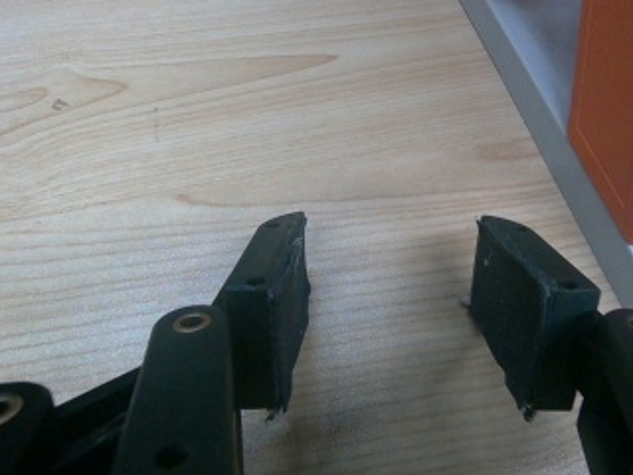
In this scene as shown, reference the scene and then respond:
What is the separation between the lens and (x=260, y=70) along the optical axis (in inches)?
6.03

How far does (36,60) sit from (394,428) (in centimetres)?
17.0

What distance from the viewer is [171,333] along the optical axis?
0.219ft

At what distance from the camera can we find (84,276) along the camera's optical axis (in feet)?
0.383

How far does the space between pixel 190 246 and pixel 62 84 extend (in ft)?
0.273

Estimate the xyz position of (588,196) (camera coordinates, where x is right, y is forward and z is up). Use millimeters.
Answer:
(75, 111, 11)

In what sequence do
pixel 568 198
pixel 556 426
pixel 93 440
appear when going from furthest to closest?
pixel 568 198
pixel 556 426
pixel 93 440

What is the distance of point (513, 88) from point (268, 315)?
0.121 meters

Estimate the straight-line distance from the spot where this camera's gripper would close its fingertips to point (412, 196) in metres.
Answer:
0.025

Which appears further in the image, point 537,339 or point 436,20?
point 436,20

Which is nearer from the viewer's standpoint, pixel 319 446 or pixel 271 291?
pixel 271 291

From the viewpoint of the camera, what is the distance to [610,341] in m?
0.061

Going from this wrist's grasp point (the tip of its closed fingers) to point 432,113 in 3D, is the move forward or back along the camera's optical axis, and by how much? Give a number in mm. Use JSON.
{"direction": "forward", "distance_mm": 28}

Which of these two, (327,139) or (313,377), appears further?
(327,139)

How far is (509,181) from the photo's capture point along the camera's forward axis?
12.5cm

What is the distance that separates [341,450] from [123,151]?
0.107 meters

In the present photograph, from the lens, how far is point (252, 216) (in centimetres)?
12.3

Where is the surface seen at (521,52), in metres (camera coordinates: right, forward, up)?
(0.068, 0.136, 0.061)

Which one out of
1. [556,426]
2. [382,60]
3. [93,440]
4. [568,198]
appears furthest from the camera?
[382,60]

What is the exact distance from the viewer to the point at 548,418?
0.093 meters

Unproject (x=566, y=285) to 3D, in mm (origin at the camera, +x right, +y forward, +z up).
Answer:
(42, 68, -8)

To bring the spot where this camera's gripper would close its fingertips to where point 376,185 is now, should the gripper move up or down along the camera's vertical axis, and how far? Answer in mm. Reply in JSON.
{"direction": "up", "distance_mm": 23}

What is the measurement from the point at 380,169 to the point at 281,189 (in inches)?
1.20

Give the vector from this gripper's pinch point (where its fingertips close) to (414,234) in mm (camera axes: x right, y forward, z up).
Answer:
(8, 6, 8)

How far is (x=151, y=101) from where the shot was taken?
5.80 inches

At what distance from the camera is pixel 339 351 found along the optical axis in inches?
4.07

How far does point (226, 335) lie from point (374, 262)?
0.057 metres
